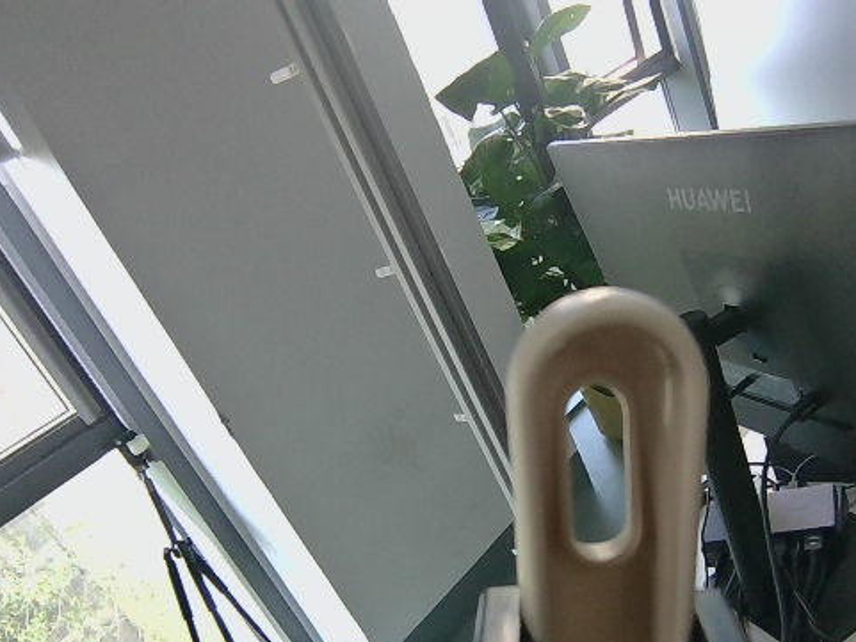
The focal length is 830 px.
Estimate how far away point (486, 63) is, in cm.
217.2
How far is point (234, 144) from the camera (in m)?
1.661
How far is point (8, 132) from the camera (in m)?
1.448
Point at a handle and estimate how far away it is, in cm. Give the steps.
Position in the image: (607, 605)
Edges: (518, 570), (693, 570)
Apparent size = 693 - 518 = 175 px
Real size ≈ 2.9 cm
Distance from the camera = focal length * real size / apparent size = 830 * 2.9 / 175 = 13.8 cm
